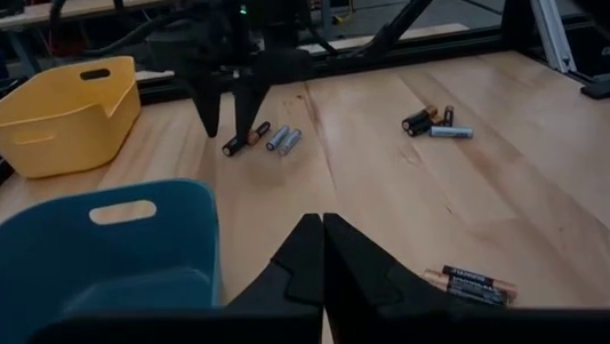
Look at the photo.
> Estimate the extra distance from the camera to the spot at (88,45) compared with the spot at (457,212).
2594 mm
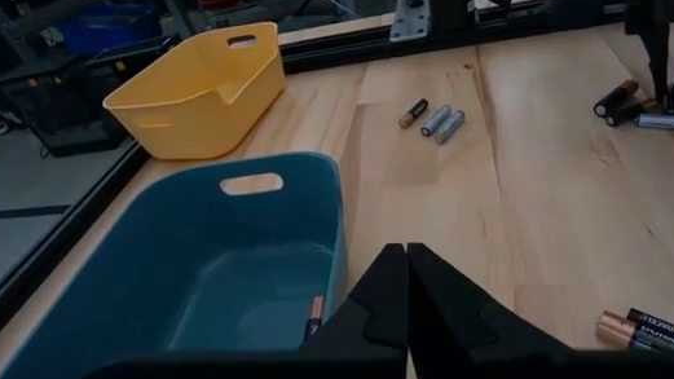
> Estimate the extra distance from the camera to the spot at (91,21) compared with the spot at (189,223).
2696 mm
